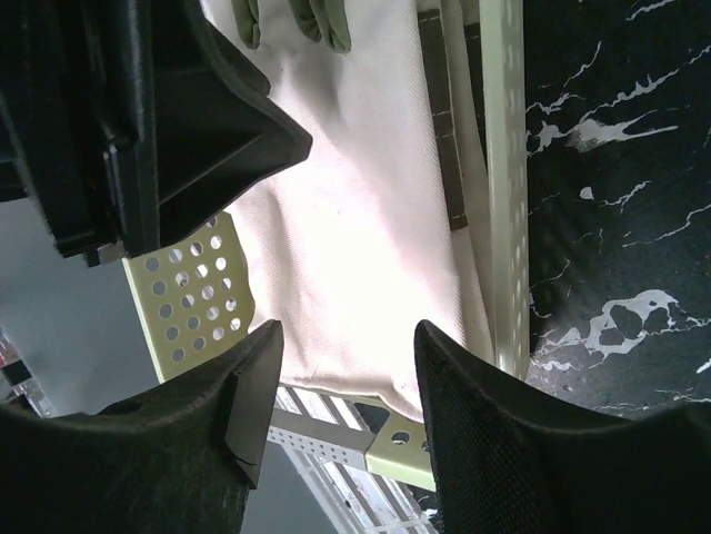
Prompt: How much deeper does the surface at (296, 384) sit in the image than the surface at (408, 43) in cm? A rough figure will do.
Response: 10 cm.

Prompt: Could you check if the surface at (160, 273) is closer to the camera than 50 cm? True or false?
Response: True.

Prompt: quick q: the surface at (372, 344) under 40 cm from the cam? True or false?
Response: True.

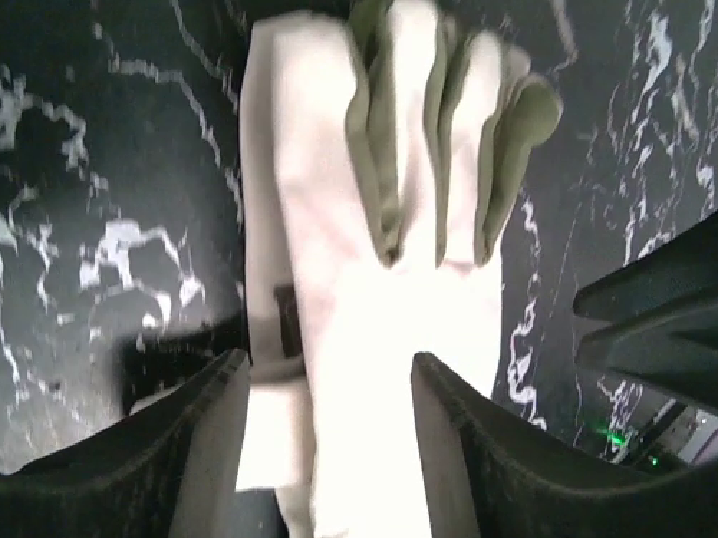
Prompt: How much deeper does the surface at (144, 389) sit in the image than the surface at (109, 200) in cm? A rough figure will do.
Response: 3 cm.

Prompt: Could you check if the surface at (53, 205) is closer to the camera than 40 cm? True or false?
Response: True.

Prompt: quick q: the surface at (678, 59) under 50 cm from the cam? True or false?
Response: True.

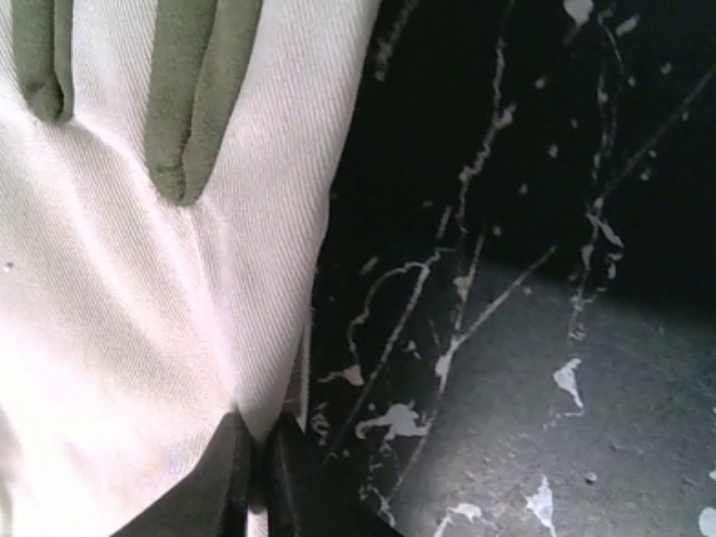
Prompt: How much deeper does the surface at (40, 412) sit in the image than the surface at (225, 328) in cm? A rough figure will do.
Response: 3 cm.

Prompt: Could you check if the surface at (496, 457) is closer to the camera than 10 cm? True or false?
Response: False.

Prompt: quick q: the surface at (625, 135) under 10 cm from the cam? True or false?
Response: False.

